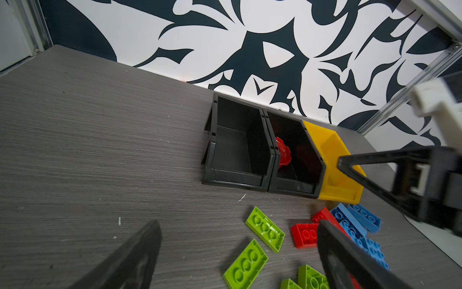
In an upside-down mirrored copy of this picture, flipped only top to bottom, which half holds the studs-up blue brick near 366,218: left or right?

Right

If a robot that mixes up left and right were told to grab the one on the left in this view, which of the studs-up blue brick near 366,218 or the green lego near 259,222 would it grab?

The studs-up blue brick

Turning the photo 90 degrees so its right edge becomes the bottom, would the green lego near 259,222 be below or above the gripper?

Below

To fix the centring error on the yellow bin near 340,189, should the camera be rotated right or left?

Right

